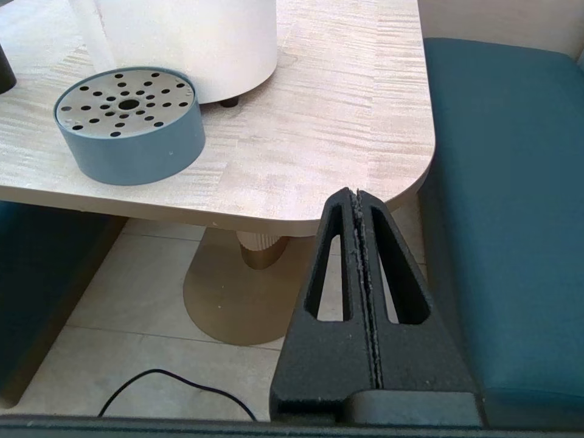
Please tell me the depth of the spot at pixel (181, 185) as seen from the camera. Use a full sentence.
The spot at pixel (181, 185) appears at a camera distance of 34.6 centimetres.
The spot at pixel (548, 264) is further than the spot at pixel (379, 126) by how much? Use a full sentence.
Compared with the spot at pixel (379, 126), the spot at pixel (548, 264) is farther from the lens by 18.3 centimetres.
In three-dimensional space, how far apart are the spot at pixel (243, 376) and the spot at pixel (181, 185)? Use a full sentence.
The distance of the spot at pixel (243, 376) from the spot at pixel (181, 185) is about 66.0 centimetres.
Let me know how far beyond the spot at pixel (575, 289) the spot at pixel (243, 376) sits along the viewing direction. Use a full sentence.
The distance from the camera to the spot at pixel (243, 376) exceeds that to the spot at pixel (575, 289) by 34.7 centimetres.
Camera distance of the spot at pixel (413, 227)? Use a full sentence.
From the lens, the spot at pixel (413, 227) is about 107.2 centimetres away.
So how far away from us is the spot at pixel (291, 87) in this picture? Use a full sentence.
From the viewpoint of this photo, the spot at pixel (291, 87) is 45.8 centimetres away.
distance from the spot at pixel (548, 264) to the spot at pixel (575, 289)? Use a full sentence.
Between the spot at pixel (548, 264) and the spot at pixel (575, 289), the distance is 5.1 centimetres.
